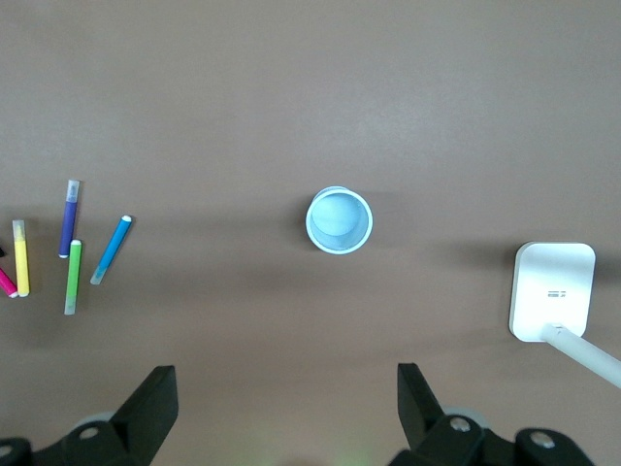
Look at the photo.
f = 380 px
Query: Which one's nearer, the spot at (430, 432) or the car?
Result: not visible
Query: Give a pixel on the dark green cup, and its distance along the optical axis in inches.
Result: not in frame
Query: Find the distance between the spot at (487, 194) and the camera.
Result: 23.5 inches
